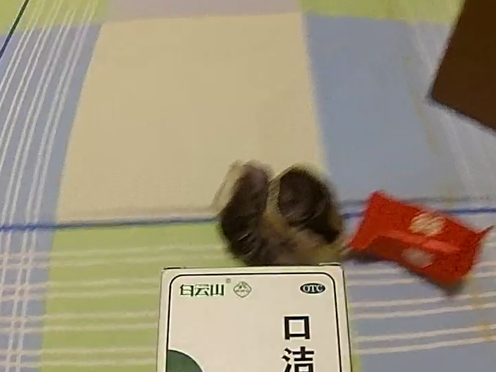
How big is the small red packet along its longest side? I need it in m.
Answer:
0.062
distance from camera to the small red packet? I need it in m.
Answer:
0.235
